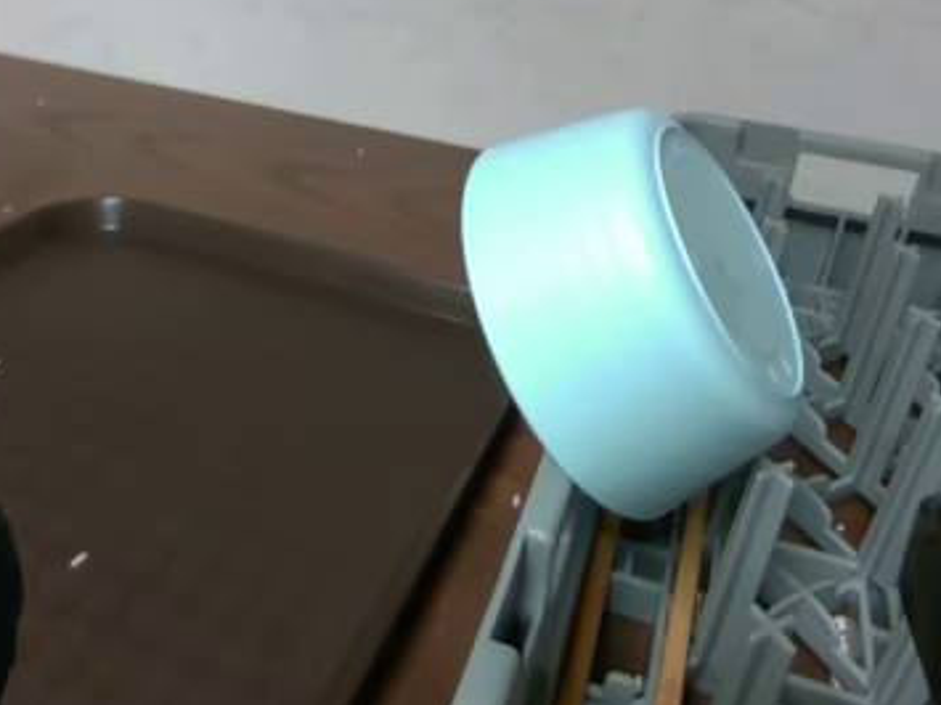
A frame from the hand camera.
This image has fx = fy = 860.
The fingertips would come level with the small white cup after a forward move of 11 cm.
